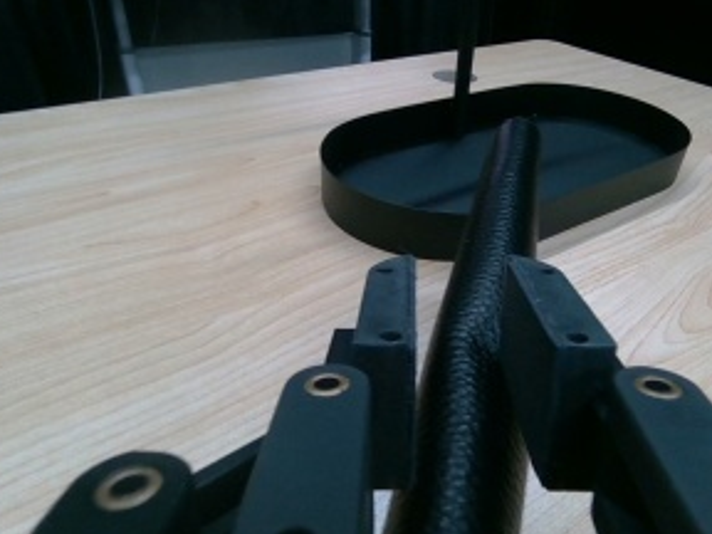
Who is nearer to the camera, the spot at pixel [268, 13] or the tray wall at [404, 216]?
tray wall at [404, 216]

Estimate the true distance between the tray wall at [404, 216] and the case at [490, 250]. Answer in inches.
5.0

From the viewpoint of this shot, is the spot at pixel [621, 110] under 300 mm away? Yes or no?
no

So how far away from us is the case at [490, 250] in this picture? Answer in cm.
16.1

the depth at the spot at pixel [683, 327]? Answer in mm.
249

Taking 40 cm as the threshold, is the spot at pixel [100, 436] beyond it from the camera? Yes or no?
no

